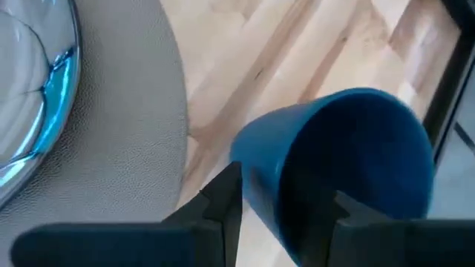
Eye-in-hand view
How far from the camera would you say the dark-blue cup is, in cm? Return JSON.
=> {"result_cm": 14.6}
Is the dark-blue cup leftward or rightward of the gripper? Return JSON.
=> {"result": "right"}
